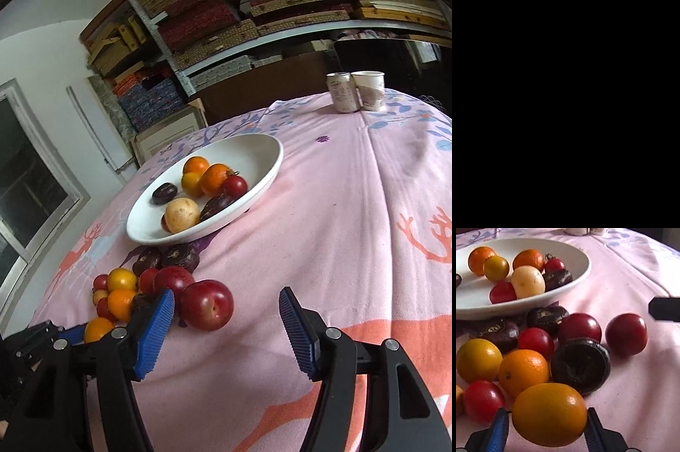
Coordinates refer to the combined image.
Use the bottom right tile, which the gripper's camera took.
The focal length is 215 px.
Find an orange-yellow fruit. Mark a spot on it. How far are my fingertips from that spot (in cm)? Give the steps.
Where the fingertips would meet: pixel (545, 416), depth: about 13.1 cm
Orange-yellow fruit: pixel (550, 414), depth: about 10.1 cm
Forward = object depth - fingertip depth = 10.1 - 13.1 = -3.0 cm
Right of the fingertips: about 0.3 cm
Down from the fingertips: about -0.9 cm
Straight-line distance = sqrt(forward^2 + right^2 + down^2) = sqrt((-3.0)^2 + 0.3^2 + (-0.9)^2) = 3.1 cm
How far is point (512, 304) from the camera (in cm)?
19.3
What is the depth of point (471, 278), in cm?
30.4
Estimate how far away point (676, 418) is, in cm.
13.8
